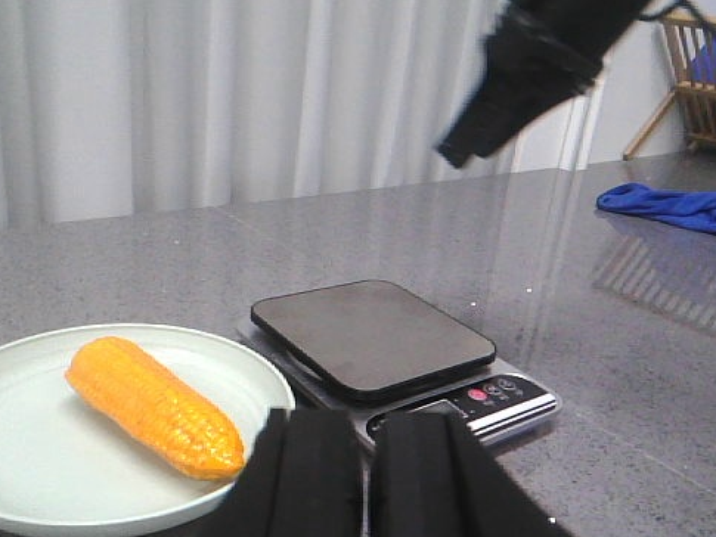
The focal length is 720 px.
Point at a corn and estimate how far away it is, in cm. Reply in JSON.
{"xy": [120, 379], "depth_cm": 40.2}
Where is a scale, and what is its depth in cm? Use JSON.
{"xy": [362, 348], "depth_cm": 47.8}
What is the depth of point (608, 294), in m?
0.703
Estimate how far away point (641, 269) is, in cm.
78.0
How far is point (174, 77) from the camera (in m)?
0.767
